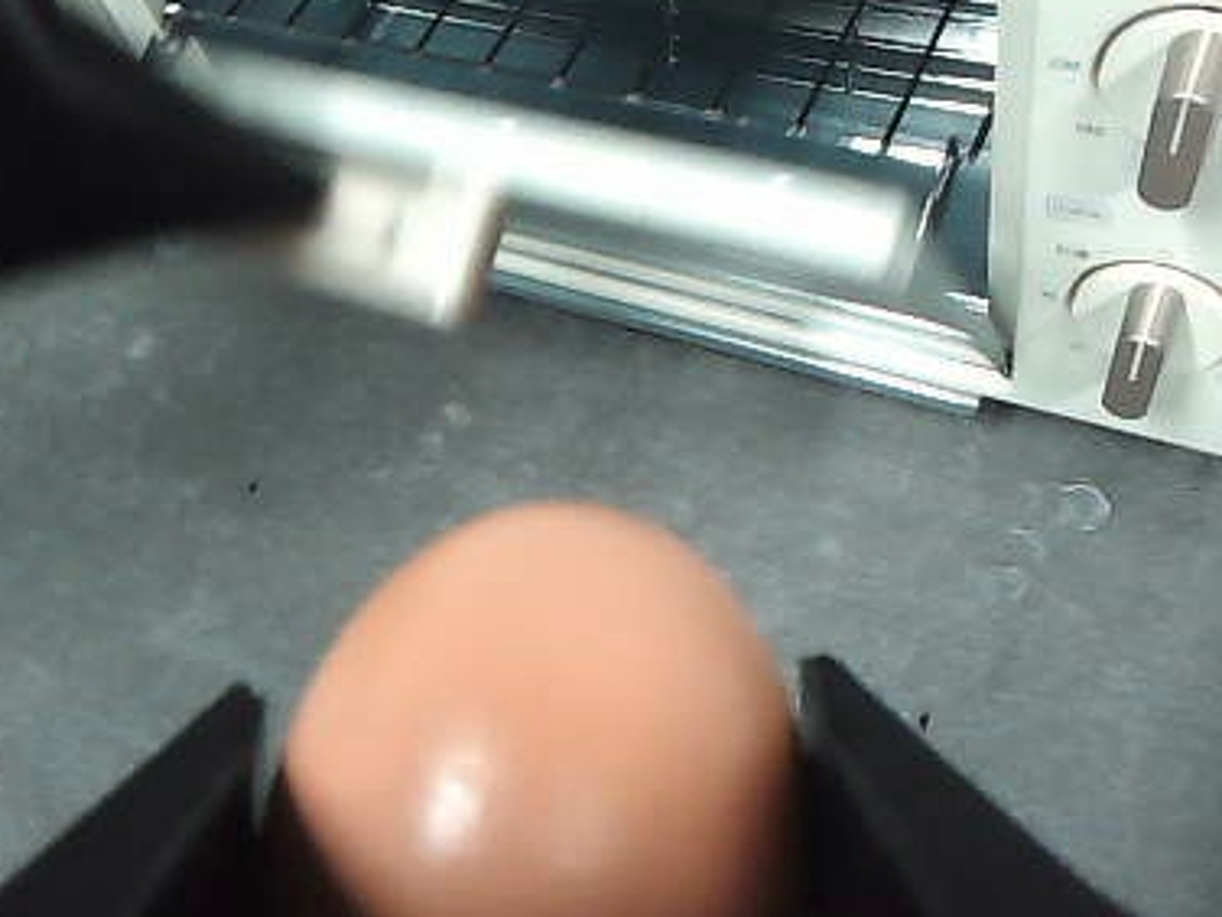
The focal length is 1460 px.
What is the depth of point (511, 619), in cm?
10.6
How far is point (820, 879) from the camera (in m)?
0.104
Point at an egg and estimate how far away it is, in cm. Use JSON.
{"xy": [537, 814], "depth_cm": 9.7}
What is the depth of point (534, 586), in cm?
10.8
